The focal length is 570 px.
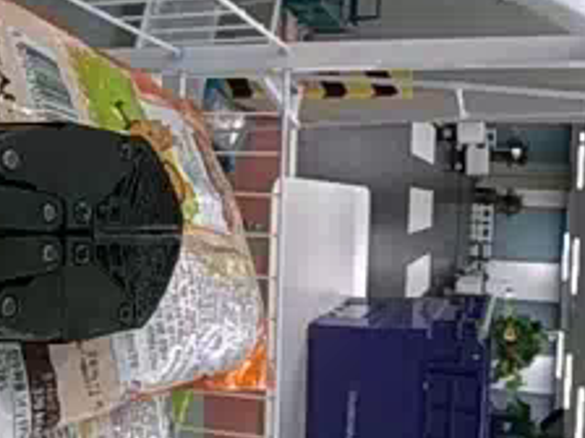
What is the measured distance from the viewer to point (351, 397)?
1.029m

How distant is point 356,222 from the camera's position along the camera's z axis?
135.9 cm

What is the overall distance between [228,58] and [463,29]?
171.5 centimetres

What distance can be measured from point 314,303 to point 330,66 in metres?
0.820

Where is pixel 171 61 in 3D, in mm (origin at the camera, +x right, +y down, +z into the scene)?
(-79, -106, 396)

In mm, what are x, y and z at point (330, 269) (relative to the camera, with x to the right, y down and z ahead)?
(84, 109, 1211)

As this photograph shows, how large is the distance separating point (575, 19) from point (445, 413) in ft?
2.715

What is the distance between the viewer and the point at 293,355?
1.051 meters

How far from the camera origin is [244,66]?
380 mm

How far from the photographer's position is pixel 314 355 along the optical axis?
107.3 centimetres

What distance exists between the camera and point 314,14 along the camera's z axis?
171.9 centimetres

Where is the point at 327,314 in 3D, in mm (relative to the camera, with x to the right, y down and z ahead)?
(76, 197, 1165)

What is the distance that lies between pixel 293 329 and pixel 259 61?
0.745m

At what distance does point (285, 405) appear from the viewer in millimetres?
1032

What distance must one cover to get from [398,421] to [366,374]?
9.9cm

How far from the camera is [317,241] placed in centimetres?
114.4

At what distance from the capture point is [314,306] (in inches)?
44.60
